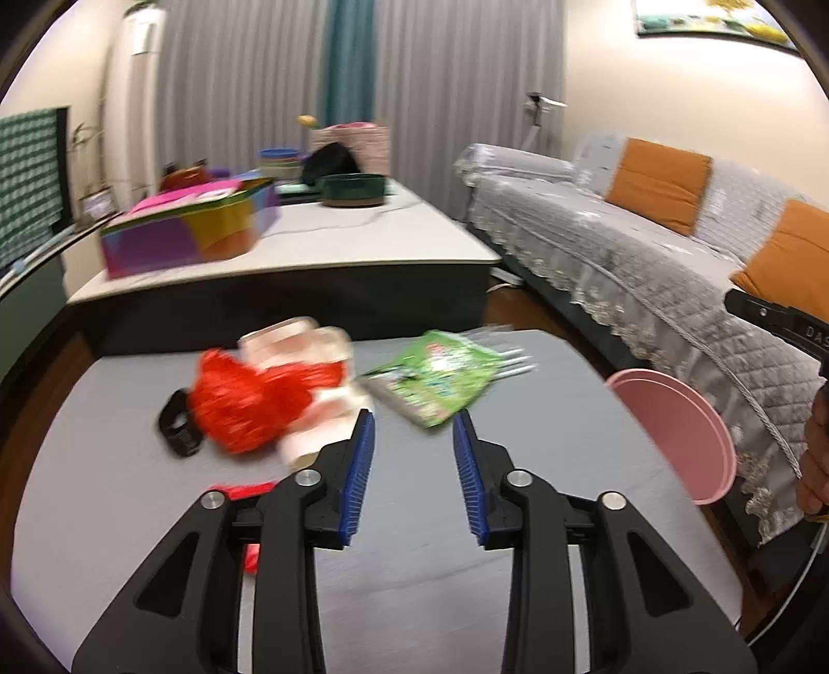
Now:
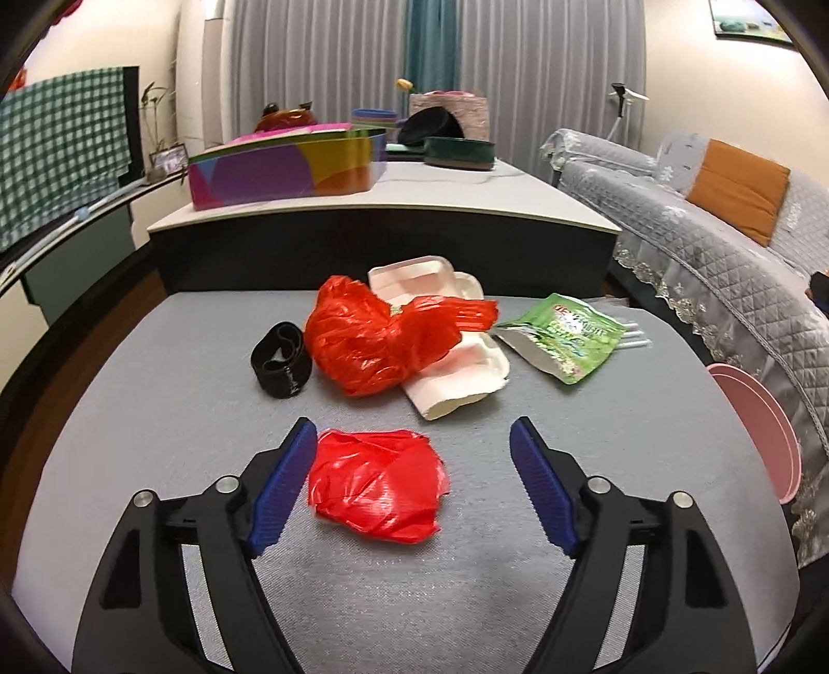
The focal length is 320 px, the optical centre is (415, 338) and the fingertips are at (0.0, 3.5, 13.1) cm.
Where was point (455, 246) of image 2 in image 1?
[337, 294]
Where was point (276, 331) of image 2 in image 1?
[177, 396]
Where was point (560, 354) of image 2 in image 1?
[424, 397]
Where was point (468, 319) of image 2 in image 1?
[316, 381]
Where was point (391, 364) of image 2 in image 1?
[261, 424]
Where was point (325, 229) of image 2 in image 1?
[217, 292]
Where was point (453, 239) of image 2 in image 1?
[333, 288]
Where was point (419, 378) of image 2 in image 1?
[287, 434]
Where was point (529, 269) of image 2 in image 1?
[413, 306]
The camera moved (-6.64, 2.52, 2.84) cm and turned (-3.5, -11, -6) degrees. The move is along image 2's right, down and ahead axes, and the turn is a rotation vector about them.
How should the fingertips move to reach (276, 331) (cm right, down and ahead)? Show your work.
Same point in image 1: (177, 396)
Lens distortion: too large to triangulate
Depth ≈ 25.0 cm
Right of the camera ≈ -11.6 cm
Down from the camera ≈ -0.6 cm
Offset = (right, down, depth) - fingertips = (-11.6, -0.6, 25.0) - (0.0, 3.5, 13.1) = (-11.6, -4.1, 11.9) cm
Between the fingers? no
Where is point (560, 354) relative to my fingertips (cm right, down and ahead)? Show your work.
Same point in image 1: (424, 397)
Lens distortion: too large to triangulate
Depth ≈ 24.4 cm
Right of the camera ≈ 12.0 cm
Down from the camera ≈ 1.4 cm
Offset = (right, down, depth) - fingertips = (12.0, 1.4, 24.4) - (0.0, 3.5, 13.1) = (12.0, -2.1, 11.3) cm
Between the fingers? no
